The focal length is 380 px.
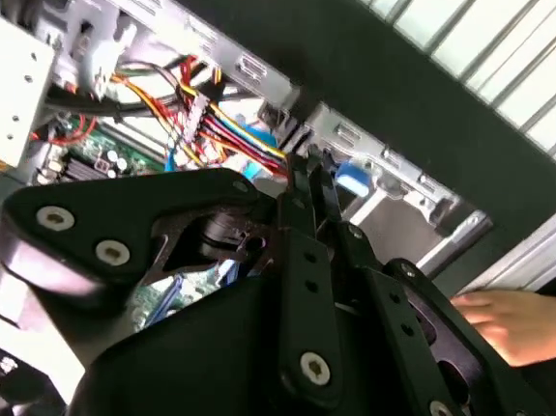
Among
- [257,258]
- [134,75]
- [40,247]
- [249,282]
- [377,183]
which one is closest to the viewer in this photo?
[40,247]

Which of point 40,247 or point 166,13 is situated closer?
point 40,247

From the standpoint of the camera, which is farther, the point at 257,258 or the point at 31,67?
the point at 31,67

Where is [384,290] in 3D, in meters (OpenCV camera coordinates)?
(0.026, 0.020, 0.095)

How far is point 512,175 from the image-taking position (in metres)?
0.165

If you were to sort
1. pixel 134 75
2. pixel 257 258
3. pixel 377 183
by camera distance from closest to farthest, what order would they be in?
1. pixel 257 258
2. pixel 377 183
3. pixel 134 75

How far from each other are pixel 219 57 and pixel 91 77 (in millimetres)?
152

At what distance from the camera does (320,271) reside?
3.54 inches

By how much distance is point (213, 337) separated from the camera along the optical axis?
2.76 inches

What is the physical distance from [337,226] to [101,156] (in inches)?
10.57

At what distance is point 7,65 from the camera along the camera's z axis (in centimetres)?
14.9

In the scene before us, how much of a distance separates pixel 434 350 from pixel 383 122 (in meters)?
0.087

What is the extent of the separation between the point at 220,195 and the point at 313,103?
0.069 meters

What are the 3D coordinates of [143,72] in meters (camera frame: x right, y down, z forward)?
(-0.101, -0.102, 0.286)

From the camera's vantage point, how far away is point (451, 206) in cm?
18.2

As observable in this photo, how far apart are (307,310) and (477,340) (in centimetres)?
5.6

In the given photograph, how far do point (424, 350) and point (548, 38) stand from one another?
0.327m

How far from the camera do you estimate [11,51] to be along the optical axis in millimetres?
146

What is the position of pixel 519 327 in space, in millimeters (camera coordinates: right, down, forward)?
(266, 132, 419)

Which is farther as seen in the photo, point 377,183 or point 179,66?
point 179,66

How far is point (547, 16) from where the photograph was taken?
0.952 ft

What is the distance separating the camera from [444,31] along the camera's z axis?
29.5cm

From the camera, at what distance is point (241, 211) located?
109 mm
